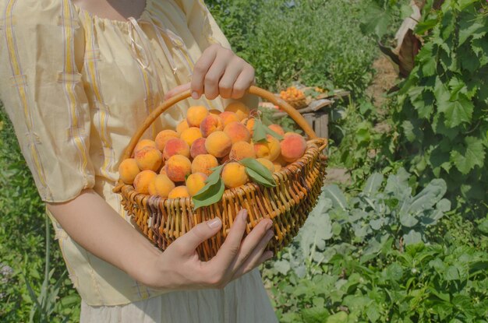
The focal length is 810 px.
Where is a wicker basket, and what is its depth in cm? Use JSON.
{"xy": [237, 198], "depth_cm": 115.2}
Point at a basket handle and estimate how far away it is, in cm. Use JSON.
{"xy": [188, 93], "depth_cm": 122.1}
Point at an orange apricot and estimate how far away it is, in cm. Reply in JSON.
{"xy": [292, 147], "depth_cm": 125.0}
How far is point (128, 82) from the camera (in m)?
1.223
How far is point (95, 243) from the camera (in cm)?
116.0
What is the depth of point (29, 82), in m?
1.117
